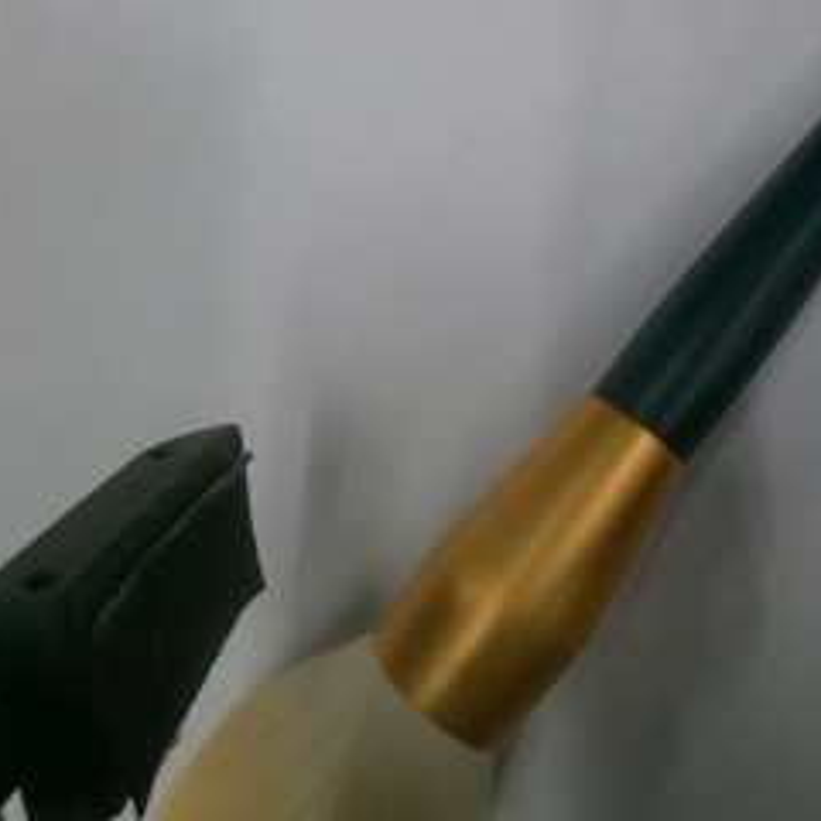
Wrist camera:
How wide is the copper ferrule, so I know how far to open the claw?
Approximately 23mm

What's the camera depth reading for the copper ferrule?
Approximately 96mm

Work out how long the copper ferrule is.
Approximately 46mm

